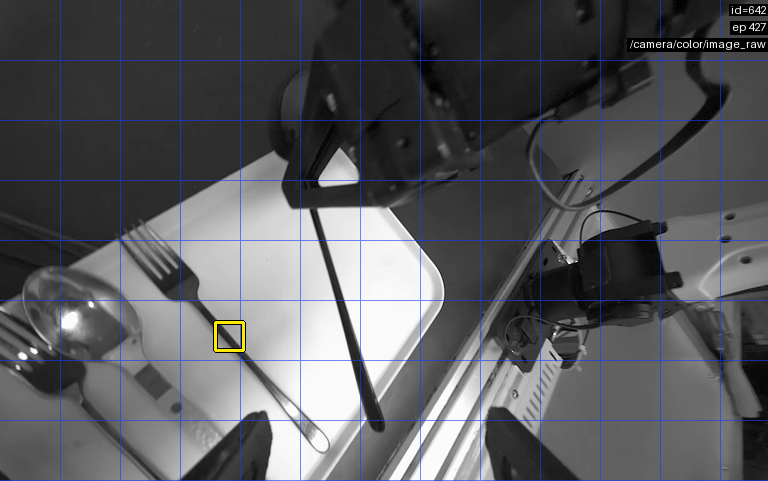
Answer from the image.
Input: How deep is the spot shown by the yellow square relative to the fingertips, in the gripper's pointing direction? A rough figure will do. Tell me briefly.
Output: 4 inches or so.
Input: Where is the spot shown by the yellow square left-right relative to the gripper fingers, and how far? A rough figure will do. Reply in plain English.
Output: 5 inches to the left to line up with the spot shown by the yellow square.
